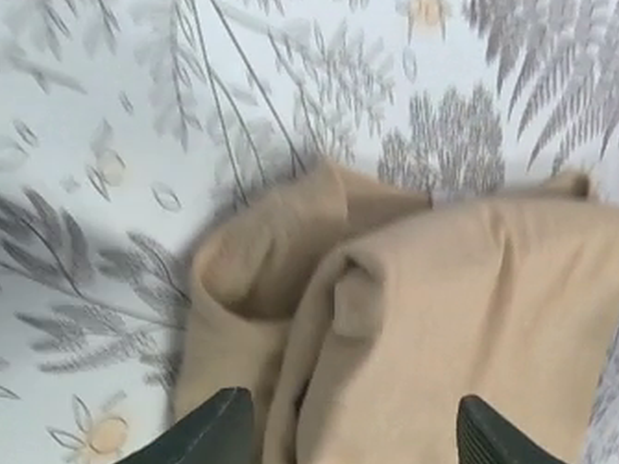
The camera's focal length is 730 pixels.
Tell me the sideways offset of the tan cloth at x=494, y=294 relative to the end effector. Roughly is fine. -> 5 centimetres to the right or so.
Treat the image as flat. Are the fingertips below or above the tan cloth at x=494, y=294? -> The fingertips appear below the tan cloth at x=494, y=294 in the image.
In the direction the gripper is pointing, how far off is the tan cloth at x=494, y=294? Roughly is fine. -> About 8 centimetres along the axis.
